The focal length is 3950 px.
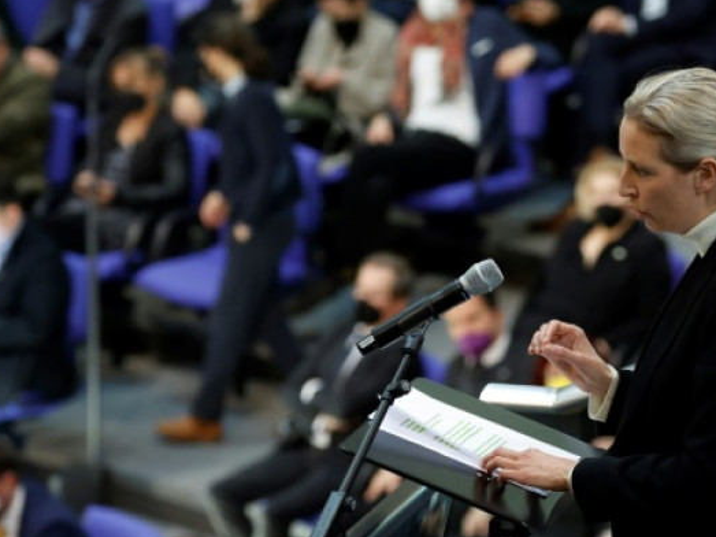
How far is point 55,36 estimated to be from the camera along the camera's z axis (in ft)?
52.2

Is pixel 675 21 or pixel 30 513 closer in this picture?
pixel 30 513

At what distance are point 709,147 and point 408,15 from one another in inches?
420

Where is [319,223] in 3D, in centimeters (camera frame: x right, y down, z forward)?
(-13, -15, 1352)

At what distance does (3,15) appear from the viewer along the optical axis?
16.2m

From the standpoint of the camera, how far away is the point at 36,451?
42.8 feet

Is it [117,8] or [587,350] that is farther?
[117,8]

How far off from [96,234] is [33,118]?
812mm

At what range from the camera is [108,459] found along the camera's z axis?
12.7 meters

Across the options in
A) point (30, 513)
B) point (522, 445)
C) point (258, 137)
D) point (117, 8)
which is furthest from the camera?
point (117, 8)

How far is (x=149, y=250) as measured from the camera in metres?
13.4

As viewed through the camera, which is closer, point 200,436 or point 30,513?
point 30,513

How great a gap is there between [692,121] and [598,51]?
31.8 feet

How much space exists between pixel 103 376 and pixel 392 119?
135 centimetres

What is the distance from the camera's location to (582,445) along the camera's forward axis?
193 inches

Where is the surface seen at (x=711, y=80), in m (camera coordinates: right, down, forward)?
(0.39, -0.21, 4.36)

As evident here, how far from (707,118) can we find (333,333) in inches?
285

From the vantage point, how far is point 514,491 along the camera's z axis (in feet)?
15.0

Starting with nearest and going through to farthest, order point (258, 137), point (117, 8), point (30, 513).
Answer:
1. point (30, 513)
2. point (258, 137)
3. point (117, 8)

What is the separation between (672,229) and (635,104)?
0.56 feet

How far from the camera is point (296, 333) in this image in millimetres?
13738

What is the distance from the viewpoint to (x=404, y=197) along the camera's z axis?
13390 mm

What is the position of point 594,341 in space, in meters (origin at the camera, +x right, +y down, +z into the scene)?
(0.63, 0.20, 10.56)
